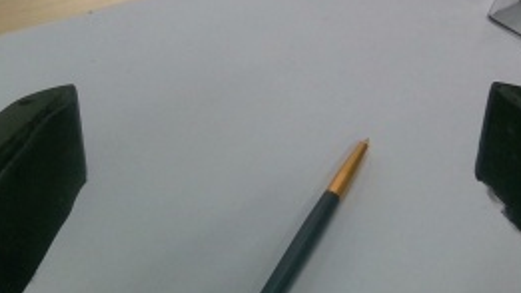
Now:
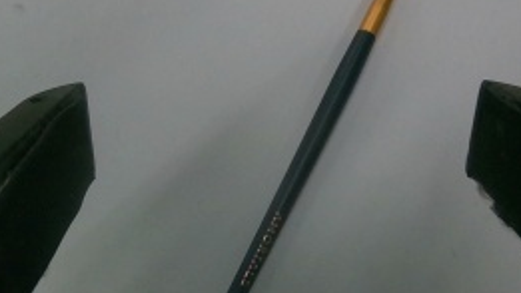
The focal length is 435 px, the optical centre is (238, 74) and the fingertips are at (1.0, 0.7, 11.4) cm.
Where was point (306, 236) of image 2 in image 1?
out of view
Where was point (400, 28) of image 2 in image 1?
[363, 196]
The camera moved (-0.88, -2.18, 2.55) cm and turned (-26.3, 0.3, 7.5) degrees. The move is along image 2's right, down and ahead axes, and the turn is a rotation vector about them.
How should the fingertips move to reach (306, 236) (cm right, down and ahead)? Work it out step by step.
In image 1: out of view, so can't triangulate
Estimated depth ≈ 13.7 cm
Right of the camera = (x - centre x) * depth / focal length = (306 - 238) * 13.7 / 435 = 2.1 cm
Down from the camera = (y - centre y) * depth / focal length = (236 - 74) * 13.7 / 435 = 5.1 cm
Offset = (right, down, depth) - fingertips = (2.1, 5.1, 13.7) - (1.0, 0.7, 11.4) = (1.1, 4.4, 2.3) cm
Between the fingers? no
